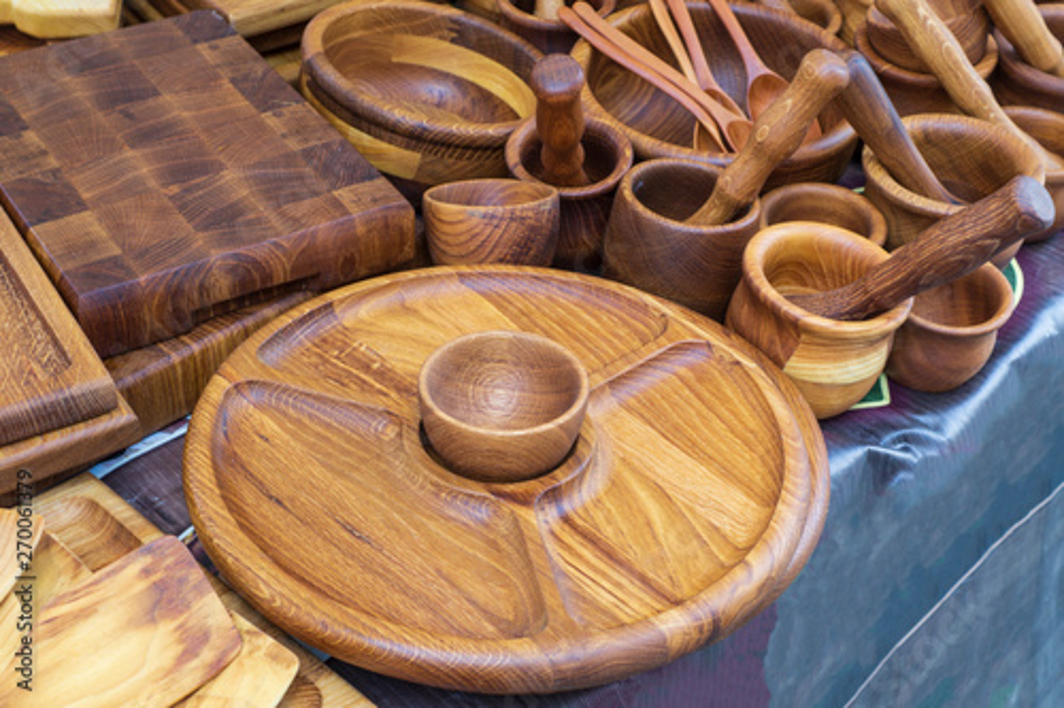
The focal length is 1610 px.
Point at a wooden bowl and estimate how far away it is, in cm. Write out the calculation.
Pixel: (803, 332)
Edges: (773, 226), (854, 402)
Size in the image = sqrt((854 - 773)**2 + (402 - 226)**2) = 194 px
Actual size ~ 11.6 cm
Distance from the camera = focal length * actual size / size in the image = 1610 * 11.6 / 194 = 96.3 cm
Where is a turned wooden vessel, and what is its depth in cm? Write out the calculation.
Pixel: (530, 547)
Edges: (186, 477), (824, 496)
Size in the image = sqrt((824 - 186)**2 + (496 - 477)**2) = 638 px
Actual size ~ 34.2 cm
Distance from the camera = focal length * actual size / size in the image = 1610 * 34.2 / 638 = 86.3 cm
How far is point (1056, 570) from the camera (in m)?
1.253
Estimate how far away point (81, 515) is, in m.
0.858
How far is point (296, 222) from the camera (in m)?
0.979
